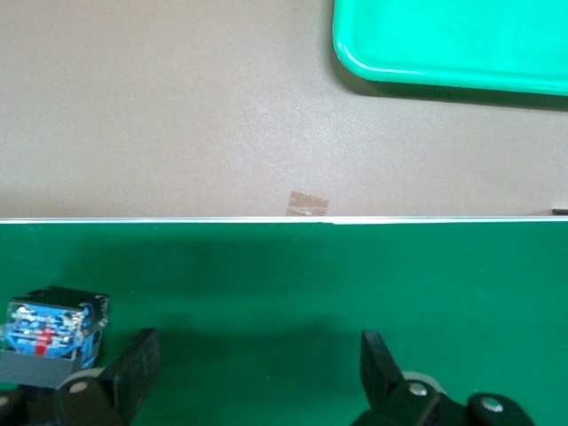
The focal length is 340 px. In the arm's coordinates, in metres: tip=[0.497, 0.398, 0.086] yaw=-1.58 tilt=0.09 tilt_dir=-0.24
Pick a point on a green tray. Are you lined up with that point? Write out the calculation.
Green tray: pixel (493, 44)
Going straight down, the gripper lands at: (265, 322)
Error right in the image ≈ 0.170 m
Error up in the image ≈ 0.181 m
Image right, in the arm's axes = (cos(yaw), sin(yaw)) = (cos(-1.58), sin(-1.58)) = (-0.009, -1.000)
Image up, in the arm's axes = (-sin(yaw), cos(yaw)) = (1.000, -0.009)
Move = error right × image right + error up × image up = 0.170 × (-0.009, -1.000) + 0.181 × (1.000, -0.009) = (0.179, -0.172) m
New position = tip + move = (0.497, 0.398) + (0.179, -0.172) = (0.676, 0.226) m
Length of the move = √(0.179² + (-0.172)²) = 0.248 m
Lined up (within 0.02 m)? 0.248 ≥ 0.02, so no
